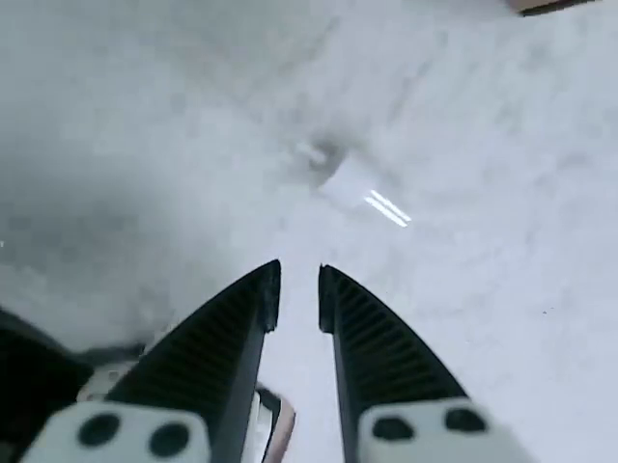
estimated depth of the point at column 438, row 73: 20 cm
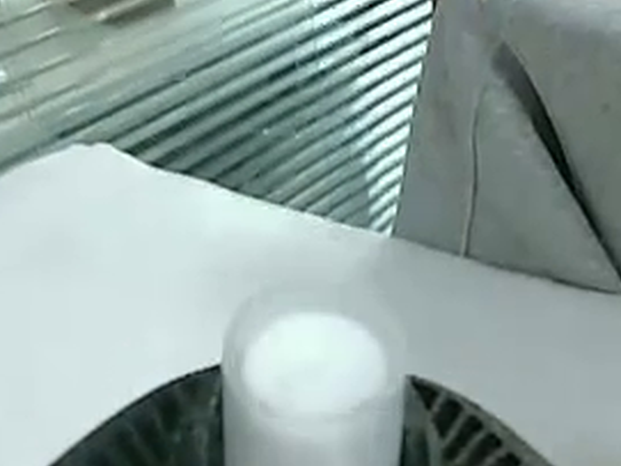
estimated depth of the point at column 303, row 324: 13 cm
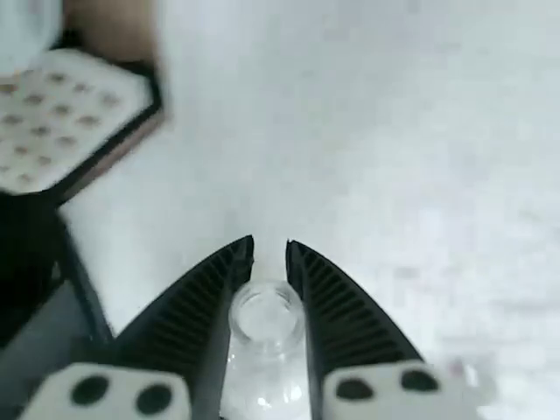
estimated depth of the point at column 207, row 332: 9 cm
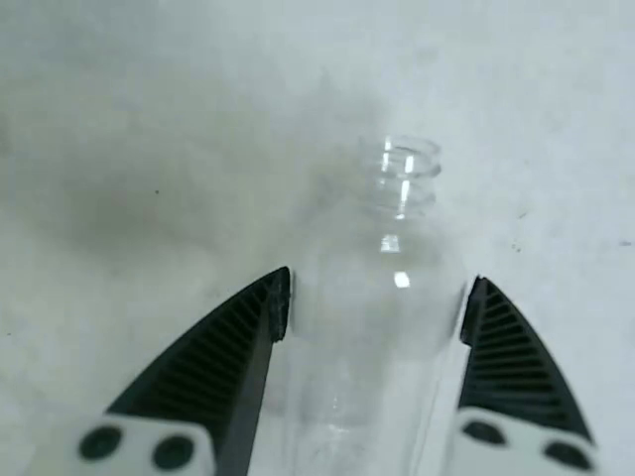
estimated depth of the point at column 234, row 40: 12 cm
